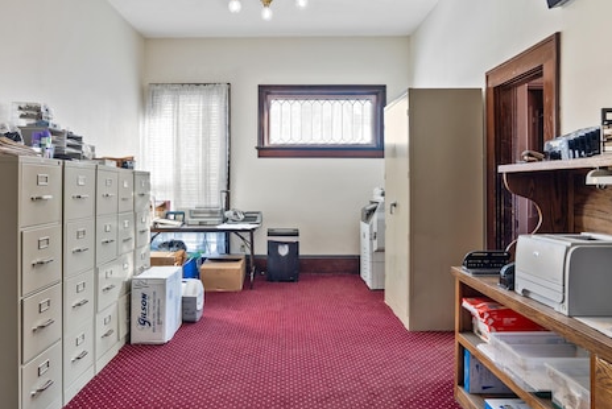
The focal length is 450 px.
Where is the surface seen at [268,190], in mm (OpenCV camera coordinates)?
(-468, -175, 5549)

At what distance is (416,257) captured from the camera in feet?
11.5

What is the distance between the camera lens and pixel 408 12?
4.73 m

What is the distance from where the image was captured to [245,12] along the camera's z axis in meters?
4.53

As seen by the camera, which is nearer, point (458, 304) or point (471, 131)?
point (458, 304)

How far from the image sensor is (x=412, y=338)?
134 inches

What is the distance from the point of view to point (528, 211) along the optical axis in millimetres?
3097

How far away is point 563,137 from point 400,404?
59.3 inches

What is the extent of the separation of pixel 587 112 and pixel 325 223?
3.57 meters

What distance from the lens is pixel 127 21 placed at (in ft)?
15.7

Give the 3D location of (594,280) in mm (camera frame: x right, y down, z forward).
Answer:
(931, 242, 1546)

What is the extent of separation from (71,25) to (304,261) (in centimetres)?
353

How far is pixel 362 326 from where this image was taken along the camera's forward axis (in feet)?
12.0

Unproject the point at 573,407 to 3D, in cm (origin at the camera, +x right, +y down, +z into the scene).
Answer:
(88, 67, 161)

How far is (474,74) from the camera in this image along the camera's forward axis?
3656 mm

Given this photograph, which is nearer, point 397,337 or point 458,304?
point 458,304

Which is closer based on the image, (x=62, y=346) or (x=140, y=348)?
(x=62, y=346)

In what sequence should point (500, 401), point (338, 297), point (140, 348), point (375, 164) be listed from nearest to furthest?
point (500, 401) → point (140, 348) → point (338, 297) → point (375, 164)

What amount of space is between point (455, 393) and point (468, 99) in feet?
6.87

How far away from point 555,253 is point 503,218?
5.96 feet

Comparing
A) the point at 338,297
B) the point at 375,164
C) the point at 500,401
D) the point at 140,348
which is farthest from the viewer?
the point at 375,164

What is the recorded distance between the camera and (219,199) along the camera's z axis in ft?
17.9

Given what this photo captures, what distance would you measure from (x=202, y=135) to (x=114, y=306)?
9.36 ft
